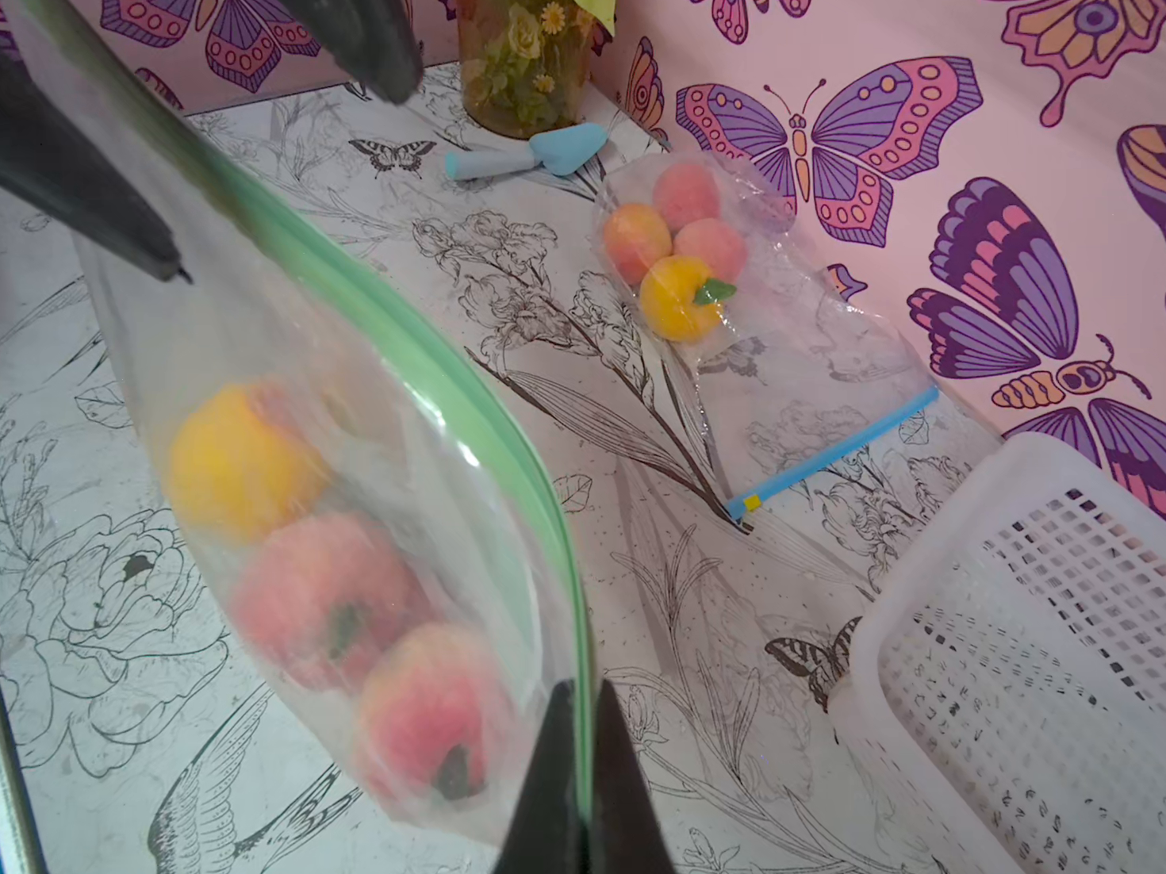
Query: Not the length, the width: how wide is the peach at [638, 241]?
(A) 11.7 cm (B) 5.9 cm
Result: B
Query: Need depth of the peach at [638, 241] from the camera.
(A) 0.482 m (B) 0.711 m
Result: A
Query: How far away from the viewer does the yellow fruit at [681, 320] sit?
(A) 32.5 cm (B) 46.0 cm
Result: B
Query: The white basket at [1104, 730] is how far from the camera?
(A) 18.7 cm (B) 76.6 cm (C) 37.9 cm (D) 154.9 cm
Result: C
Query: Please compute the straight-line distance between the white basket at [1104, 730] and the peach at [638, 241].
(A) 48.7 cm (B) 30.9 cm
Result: A
